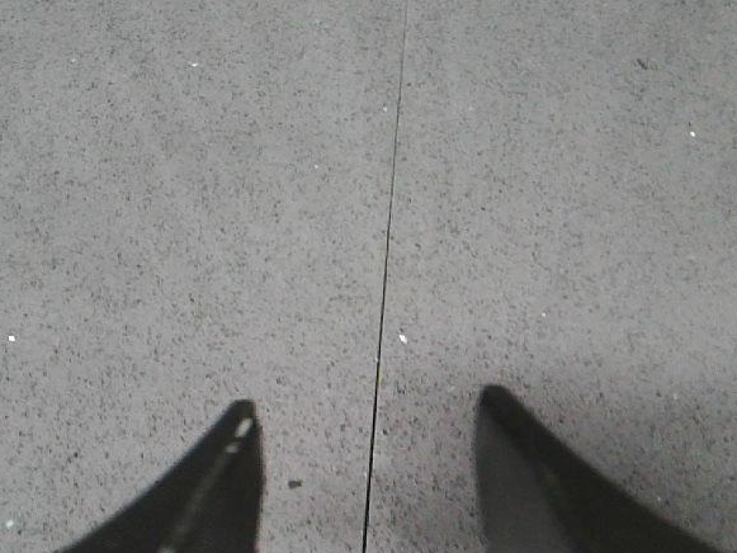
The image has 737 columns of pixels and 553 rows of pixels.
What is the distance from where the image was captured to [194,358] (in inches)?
14.74

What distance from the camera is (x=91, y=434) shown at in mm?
360

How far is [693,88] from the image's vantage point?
0.434 meters

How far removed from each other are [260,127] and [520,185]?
0.608ft

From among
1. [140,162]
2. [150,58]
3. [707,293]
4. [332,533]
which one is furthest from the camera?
[150,58]

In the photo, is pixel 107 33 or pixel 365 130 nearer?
pixel 365 130

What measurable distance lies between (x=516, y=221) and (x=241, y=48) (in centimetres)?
24.7

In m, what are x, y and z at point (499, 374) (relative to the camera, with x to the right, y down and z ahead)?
(0.075, 0.056, 0.360)

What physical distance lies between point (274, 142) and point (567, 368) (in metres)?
0.244

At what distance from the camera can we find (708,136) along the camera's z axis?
418 millimetres

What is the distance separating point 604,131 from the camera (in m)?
0.424

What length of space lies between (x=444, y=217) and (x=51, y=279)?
256 millimetres

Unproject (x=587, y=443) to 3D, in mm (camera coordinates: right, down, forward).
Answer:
(118, 90, 342)

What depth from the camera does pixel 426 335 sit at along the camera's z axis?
0.372 metres

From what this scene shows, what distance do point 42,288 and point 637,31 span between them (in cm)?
44.9

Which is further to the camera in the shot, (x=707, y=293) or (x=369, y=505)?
(x=707, y=293)

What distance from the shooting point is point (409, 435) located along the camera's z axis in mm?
349

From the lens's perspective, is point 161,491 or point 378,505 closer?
point 161,491

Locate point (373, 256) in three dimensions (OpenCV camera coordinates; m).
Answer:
(0.003, -0.012, 0.395)

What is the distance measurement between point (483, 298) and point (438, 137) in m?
0.122

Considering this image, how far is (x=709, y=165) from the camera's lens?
0.409 m

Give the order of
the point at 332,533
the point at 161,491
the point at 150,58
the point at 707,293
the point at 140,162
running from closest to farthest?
1. the point at 161,491
2. the point at 332,533
3. the point at 707,293
4. the point at 140,162
5. the point at 150,58

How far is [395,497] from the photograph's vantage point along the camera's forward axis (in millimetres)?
336
